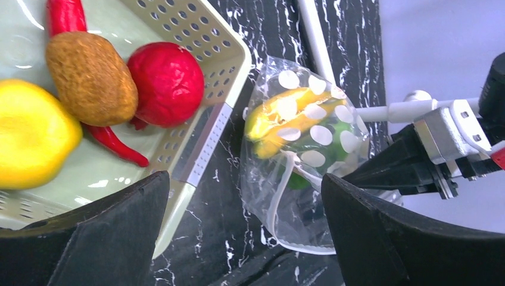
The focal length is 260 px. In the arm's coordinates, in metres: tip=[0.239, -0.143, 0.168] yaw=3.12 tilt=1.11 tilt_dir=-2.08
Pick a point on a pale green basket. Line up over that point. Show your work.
Pale green basket: pixel (134, 22)
Spot straight below the gripper: (144, 167)
Gap right in the picture ≈ -0.012 m
Gap up in the picture ≈ 0.146 m
Picture right, in the arm's axes = (cos(yaw), sin(yaw)) = (cos(3.12), sin(3.12)) = (-1.000, 0.022)
Picture up, in the arm's axes = (-sin(yaw), cos(yaw)) = (-0.022, -1.000)
Move = gap right × picture right + gap up × picture up = -0.012 × (-1.000, 0.022) + 0.146 × (-0.022, -1.000) = (0.009, -0.146) m
Target = tip + move = (0.239, -0.143) + (0.009, -0.146) = (0.248, -0.289) m
Distance to move = √(0.009² + (-0.146)²) = 0.146 m
Lined up before the move (within 0.02 m)? 0.146 ≥ 0.02, so no
